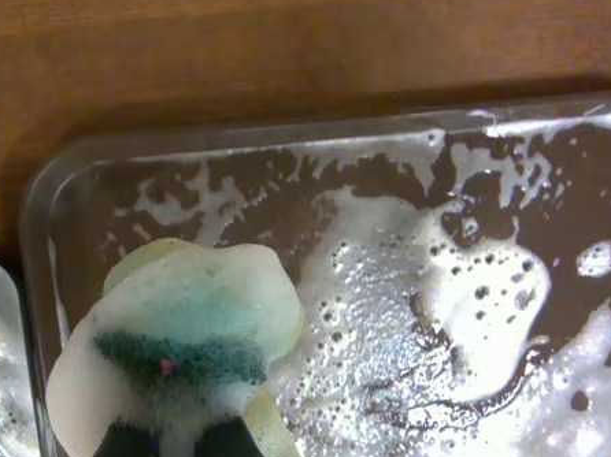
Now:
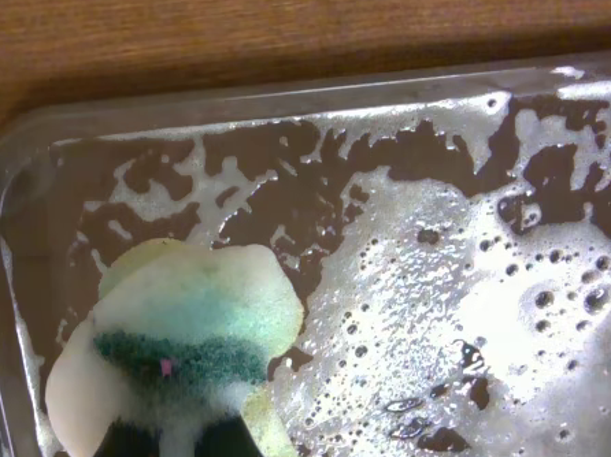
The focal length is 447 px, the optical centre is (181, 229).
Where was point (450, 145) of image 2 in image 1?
[400, 170]
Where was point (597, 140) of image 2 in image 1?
[517, 167]
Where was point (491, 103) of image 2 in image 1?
[430, 137]
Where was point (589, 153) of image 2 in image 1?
[512, 178]
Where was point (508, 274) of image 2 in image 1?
[453, 274]
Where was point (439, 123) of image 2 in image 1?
[390, 153]
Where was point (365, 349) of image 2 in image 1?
[339, 335]
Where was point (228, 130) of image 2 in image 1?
[226, 155]
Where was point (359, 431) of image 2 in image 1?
[338, 408]
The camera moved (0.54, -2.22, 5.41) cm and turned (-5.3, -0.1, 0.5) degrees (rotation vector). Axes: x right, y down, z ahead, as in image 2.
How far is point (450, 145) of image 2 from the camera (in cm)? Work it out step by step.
Match in image 1: (400, 170)
Lens distortion: small
Corrected for the turn = (400, 170) rotated by (5.3, 0.1, -0.5) degrees = (404, 125)
Disparity in x = 404 - 450 = -46 px
Pixels from centre = 404 - 181 = 223 px
Depth = (focal length * move right - pixels from centre * move ahead) / disparity = (447 * 0.54 - 223 * 5.41) / (-46) = (241.38 - 1206.43) / (-46) = -965.05 / (-46) = 21.0 cm
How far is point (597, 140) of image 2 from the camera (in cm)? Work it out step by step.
Match in image 1: (517, 167)
Lens distortion: too large to triangulate
Depth by eye ~ 21.6 cm
